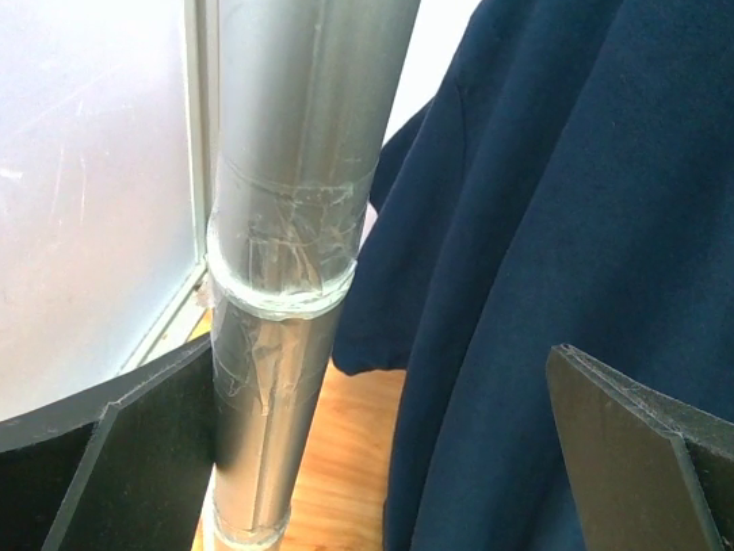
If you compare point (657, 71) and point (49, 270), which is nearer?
point (657, 71)

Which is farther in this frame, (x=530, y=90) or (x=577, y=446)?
(x=530, y=90)

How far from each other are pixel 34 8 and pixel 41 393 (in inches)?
10.39

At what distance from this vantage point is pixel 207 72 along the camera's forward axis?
0.48 m

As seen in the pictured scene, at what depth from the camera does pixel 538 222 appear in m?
0.22

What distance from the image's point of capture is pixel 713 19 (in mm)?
173

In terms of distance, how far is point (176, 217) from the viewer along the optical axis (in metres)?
0.54

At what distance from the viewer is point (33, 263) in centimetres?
35.4

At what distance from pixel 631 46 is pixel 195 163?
0.44m

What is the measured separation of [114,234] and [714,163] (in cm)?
41.8

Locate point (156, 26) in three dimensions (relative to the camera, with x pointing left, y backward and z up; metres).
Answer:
(0.159, -0.408, 0.188)

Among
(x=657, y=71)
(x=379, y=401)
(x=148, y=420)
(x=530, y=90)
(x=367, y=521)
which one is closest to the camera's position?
(x=148, y=420)

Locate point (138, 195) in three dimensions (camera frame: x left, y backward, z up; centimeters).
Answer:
(19.4, -46.0, 6.8)

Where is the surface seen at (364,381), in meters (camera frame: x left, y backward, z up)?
(0.002, -0.514, -0.103)

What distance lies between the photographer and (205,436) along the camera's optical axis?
4.97 inches

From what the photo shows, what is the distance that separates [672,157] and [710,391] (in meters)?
0.09

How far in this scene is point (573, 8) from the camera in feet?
0.68

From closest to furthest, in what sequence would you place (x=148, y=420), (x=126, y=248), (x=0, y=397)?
(x=148, y=420) < (x=0, y=397) < (x=126, y=248)

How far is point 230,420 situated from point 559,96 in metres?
0.18

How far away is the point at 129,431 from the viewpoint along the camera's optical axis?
0.09 meters

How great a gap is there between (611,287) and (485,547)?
13.9 cm

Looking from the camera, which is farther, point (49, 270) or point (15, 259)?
point (49, 270)

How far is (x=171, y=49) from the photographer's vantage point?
1.439ft
